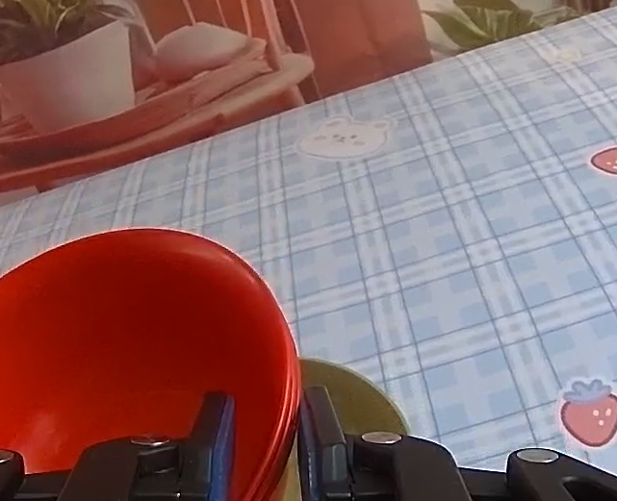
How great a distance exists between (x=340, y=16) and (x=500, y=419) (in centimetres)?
48.3

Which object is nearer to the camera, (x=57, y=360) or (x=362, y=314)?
(x=57, y=360)

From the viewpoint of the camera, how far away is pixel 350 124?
486 millimetres

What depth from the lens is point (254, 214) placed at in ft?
1.443

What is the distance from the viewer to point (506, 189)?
38.2 centimetres

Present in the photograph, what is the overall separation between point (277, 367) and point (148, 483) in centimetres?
5.8

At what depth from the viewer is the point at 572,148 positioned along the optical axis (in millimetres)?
391

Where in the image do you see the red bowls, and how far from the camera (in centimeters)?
(94,383), 19.2 centimeters

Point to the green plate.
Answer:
(354, 401)

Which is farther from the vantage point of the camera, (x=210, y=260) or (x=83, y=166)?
(x=83, y=166)

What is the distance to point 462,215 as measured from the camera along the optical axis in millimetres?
379

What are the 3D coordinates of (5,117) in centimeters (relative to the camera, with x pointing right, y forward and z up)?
(-30.5, 67.9, 13.4)

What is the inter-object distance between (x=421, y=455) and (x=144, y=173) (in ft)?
1.512

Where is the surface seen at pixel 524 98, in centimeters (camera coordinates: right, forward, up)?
(13.9, 44.5, 9.7)

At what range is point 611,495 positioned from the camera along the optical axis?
83 mm

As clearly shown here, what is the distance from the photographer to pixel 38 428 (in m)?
0.188

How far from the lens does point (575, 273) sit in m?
0.323

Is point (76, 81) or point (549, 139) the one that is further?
point (76, 81)

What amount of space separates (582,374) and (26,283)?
0.707 feet
